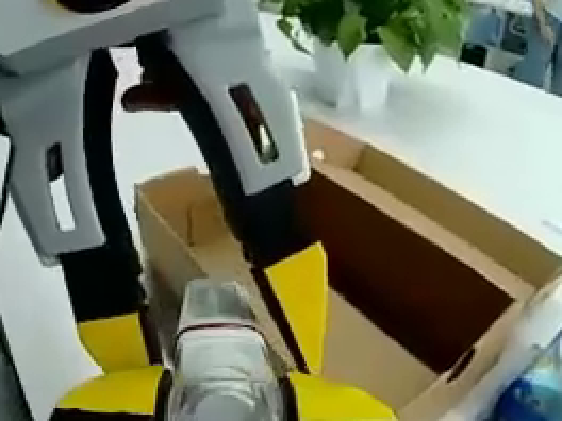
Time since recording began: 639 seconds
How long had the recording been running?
639 seconds
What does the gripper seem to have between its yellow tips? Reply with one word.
Bottle
Which of the two, the spot at pixel (x=50, y=368) or the bottle near (x=222, y=388), is further from the camera?
The spot at pixel (x=50, y=368).
From where the camera is, is the spot at pixel (x=22, y=203) the more distant one compared to the potted green plant near (x=358, y=22)?
No.
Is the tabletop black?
No, the tabletop is white.
How far back from the lens is the brown cardboard shoe box near (x=428, y=277)? No need to be exact. Say it as you would aloud.
Three hundred thirty-five millimetres.
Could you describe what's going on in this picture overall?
A gripper with grey and black fingers and yellow tips is holding a clear object above a white table. Behind it is an open brown cardboard box with divided sections, and a leafy green plant in a white pot stands farther back. Something blue and white is partly visible at the lower right edge.
